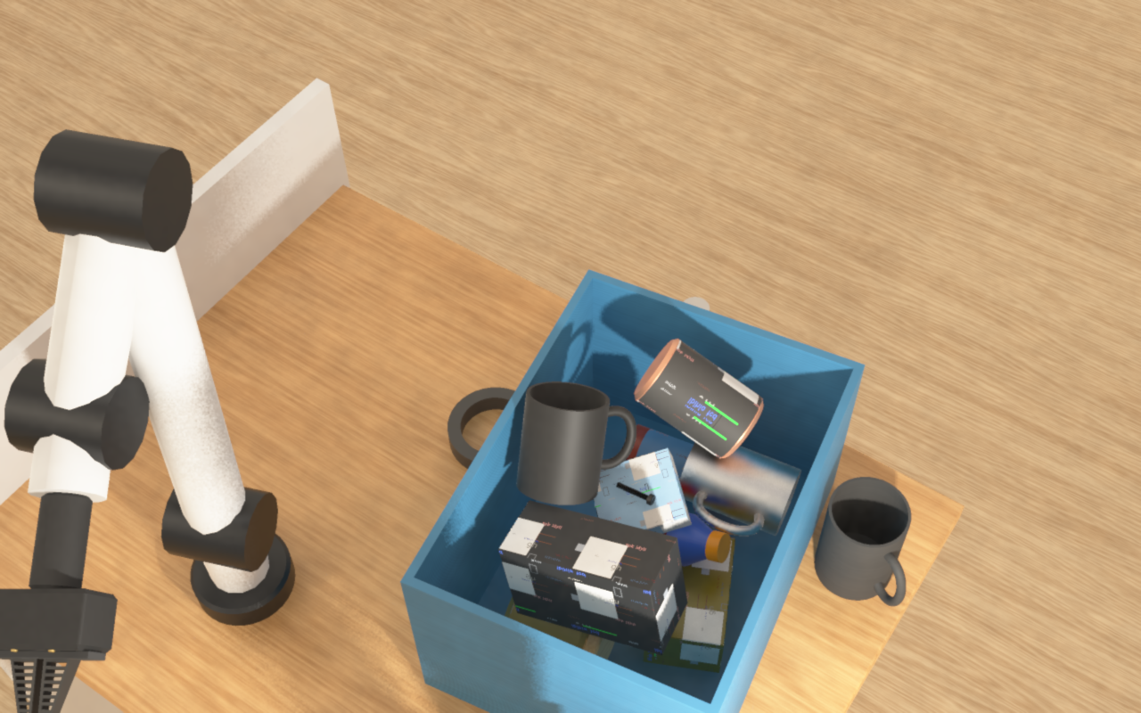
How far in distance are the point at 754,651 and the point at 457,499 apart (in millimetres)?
310

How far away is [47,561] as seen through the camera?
108.6 cm

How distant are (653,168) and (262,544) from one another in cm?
189.9

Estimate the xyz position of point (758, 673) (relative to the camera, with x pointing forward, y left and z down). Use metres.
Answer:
(1.379, -0.191, 0.322)

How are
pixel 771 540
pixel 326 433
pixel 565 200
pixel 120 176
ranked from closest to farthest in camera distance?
pixel 120 176, pixel 771 540, pixel 326 433, pixel 565 200

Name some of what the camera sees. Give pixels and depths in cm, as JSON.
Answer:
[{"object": "can", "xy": [699, 398], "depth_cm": 131.3}]

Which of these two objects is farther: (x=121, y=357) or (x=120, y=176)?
(x=121, y=357)

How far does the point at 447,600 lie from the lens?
3.905ft

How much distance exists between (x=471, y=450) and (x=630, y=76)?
6.342ft

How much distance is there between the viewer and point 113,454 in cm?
112.3

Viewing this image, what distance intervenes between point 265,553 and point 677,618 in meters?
0.418

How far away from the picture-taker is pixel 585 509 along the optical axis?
4.903 ft

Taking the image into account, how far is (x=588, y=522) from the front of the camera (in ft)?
4.192

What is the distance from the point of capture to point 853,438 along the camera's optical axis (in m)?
2.631

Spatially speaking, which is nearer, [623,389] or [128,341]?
[128,341]

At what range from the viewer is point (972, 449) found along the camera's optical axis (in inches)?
102.84

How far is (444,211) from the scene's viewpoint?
300.9 centimetres

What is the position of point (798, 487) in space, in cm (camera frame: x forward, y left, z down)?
(150.8, -25.3, 14.5)
